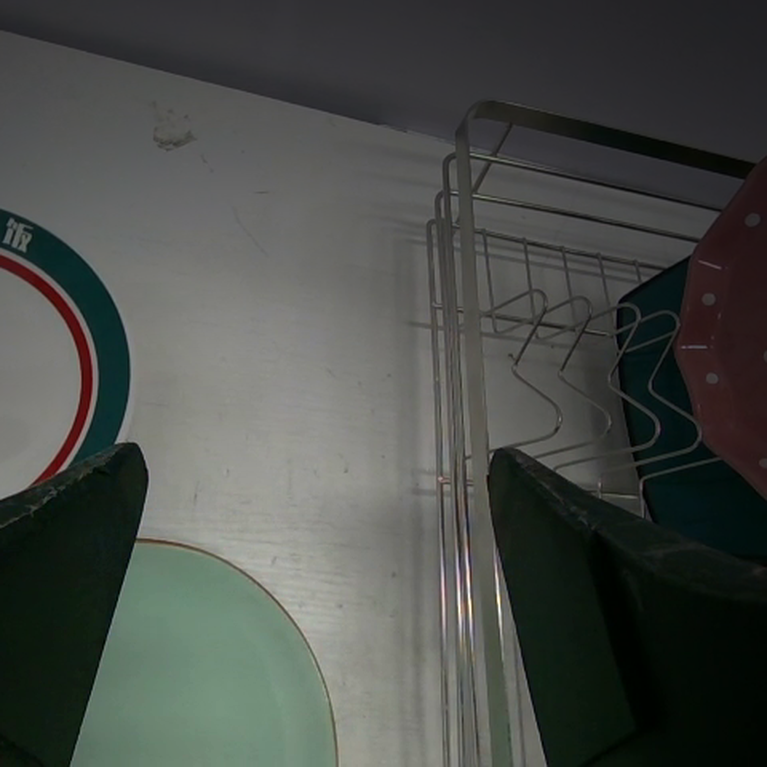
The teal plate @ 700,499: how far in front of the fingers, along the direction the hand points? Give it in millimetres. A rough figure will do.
90 mm
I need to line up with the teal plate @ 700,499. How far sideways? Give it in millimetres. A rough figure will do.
right by 205 mm
